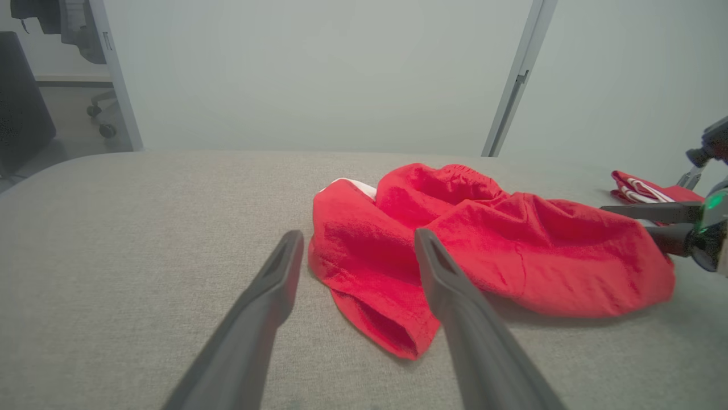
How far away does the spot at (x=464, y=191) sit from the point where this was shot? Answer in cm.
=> About 30.6 cm.
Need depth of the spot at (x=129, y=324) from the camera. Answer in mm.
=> About 184 mm.
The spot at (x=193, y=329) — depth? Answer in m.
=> About 0.185 m.
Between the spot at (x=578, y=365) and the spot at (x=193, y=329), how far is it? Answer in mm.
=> About 270 mm.
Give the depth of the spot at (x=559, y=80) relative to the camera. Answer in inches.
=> About 30.7 in.
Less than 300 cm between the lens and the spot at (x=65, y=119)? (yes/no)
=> Yes.
